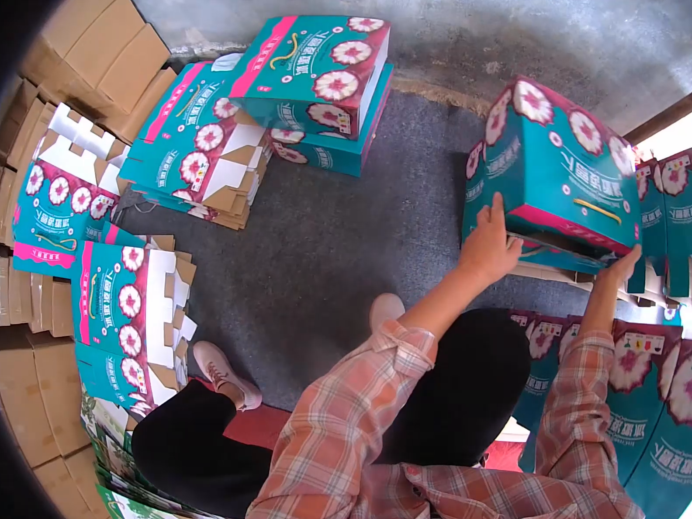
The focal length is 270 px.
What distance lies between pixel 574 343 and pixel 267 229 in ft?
2.500

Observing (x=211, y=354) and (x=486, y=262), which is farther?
(x=211, y=354)

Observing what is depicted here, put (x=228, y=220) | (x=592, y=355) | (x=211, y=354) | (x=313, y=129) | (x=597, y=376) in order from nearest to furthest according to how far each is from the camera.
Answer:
(x=597, y=376) < (x=592, y=355) < (x=313, y=129) < (x=211, y=354) < (x=228, y=220)

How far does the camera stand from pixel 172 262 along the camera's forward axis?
669 mm

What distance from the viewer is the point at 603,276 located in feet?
0.957

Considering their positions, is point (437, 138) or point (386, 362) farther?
point (437, 138)

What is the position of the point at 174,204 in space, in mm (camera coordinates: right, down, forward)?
(-574, -175, 747)

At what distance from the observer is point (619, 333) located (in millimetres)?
240

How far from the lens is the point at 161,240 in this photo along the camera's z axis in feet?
2.353

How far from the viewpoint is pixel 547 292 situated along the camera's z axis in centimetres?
69.0

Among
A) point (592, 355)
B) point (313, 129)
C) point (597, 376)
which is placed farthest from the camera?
point (313, 129)

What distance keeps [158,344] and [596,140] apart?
3.805ft

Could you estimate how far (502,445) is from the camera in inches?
24.18

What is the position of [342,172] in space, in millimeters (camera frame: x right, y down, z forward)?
(-15, -246, 734)

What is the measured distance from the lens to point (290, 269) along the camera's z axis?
2.407 feet

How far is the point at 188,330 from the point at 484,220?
80.6 centimetres

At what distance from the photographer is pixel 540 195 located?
0.946 ft

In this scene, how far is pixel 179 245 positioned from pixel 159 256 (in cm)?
12.3

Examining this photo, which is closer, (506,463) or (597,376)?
(597,376)

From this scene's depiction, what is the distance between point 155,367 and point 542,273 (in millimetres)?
1112

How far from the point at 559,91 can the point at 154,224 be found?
1.444 meters

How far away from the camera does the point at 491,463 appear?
610 mm

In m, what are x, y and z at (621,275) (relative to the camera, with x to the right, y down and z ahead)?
(0.452, 0.027, 0.267)
